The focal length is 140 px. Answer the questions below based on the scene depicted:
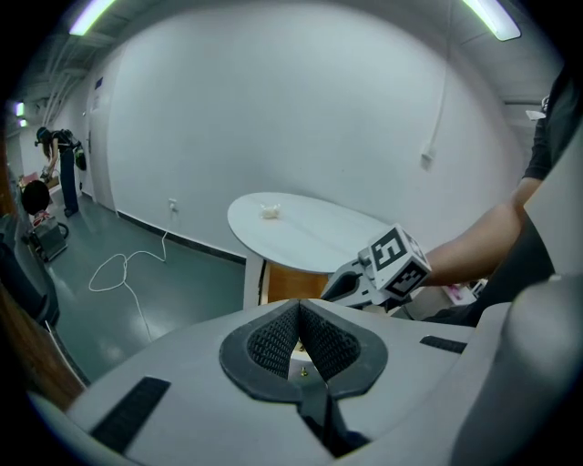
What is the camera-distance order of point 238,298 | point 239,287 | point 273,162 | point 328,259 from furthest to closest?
point 239,287
point 238,298
point 273,162
point 328,259

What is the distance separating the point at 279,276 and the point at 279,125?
2.669 feet

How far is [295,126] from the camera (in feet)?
2.24

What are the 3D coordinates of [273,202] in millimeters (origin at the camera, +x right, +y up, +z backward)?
(-92, 131, -599)

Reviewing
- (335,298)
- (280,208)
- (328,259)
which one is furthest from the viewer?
(280,208)

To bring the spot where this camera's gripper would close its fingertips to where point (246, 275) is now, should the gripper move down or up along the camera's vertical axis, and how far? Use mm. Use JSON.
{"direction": "down", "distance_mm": 163}

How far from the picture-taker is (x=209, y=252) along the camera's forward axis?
118.0 centimetres

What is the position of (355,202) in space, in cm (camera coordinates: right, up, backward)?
(41.5, 20.0, -87.8)

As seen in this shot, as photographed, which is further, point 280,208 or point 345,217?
point 345,217

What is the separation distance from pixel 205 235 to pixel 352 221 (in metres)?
1.16

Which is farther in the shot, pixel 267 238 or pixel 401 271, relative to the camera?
pixel 267 238

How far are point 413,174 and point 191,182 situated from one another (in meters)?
1.60

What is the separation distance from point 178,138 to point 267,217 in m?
1.00

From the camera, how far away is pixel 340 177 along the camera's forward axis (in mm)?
807

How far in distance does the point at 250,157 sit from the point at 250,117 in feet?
0.79

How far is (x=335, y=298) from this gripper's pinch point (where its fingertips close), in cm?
16.6

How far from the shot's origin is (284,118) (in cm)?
66.1

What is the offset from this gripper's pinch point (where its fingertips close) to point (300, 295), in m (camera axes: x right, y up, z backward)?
(0.015, -0.199, -0.407)

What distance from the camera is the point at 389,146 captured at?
2.225ft

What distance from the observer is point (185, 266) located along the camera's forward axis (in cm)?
99.5

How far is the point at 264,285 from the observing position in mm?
396

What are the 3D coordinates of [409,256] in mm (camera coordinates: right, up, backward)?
(139, -30, -138)

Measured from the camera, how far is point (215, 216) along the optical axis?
0.99m

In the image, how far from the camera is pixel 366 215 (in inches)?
36.04

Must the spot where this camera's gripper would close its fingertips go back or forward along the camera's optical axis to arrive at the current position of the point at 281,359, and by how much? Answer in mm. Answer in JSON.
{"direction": "back", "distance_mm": 36}

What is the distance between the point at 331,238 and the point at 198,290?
1.04m

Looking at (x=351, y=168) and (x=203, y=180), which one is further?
(x=203, y=180)
